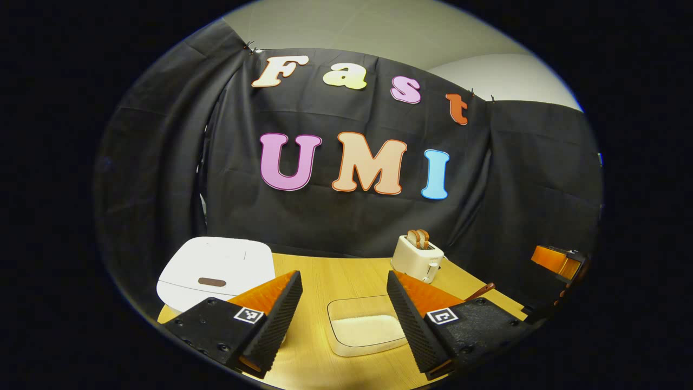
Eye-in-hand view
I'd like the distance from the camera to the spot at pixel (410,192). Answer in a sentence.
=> The range from the camera to the spot at pixel (410,192) is 78.5cm.
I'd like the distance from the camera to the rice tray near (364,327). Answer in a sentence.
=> The range from the camera to the rice tray near (364,327) is 32.9cm.
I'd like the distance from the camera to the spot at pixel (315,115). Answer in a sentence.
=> The range from the camera to the spot at pixel (315,115) is 70.3cm.
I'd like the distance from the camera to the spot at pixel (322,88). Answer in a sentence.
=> The range from the camera to the spot at pixel (322,88) is 68.6cm.
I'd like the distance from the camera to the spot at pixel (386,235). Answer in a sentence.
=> The range from the camera to the spot at pixel (386,235) is 82.0cm.
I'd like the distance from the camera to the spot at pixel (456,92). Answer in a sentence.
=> The range from the camera to the spot at pixel (456,92) is 71.7cm.
